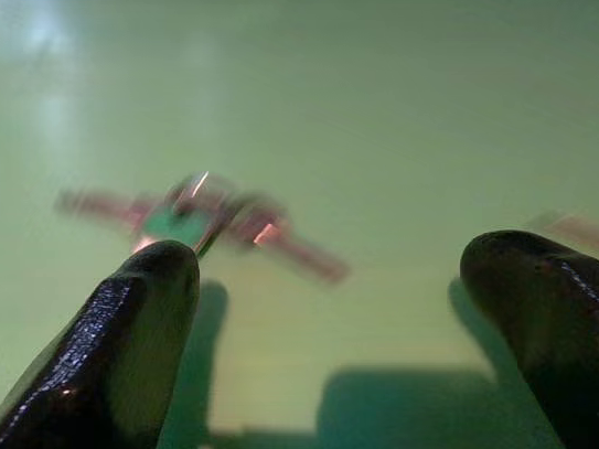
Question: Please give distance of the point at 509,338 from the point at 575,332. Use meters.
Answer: 0.022

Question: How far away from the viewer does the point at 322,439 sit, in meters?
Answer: 0.105

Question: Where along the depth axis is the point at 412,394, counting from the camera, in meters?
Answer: 0.113

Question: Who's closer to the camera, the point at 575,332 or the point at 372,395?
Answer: point at 575,332

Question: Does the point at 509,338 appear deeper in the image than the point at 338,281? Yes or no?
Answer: No.

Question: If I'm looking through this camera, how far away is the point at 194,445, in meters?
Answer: 0.103

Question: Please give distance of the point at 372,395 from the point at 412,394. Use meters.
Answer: 0.010

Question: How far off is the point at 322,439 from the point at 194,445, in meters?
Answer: 0.030

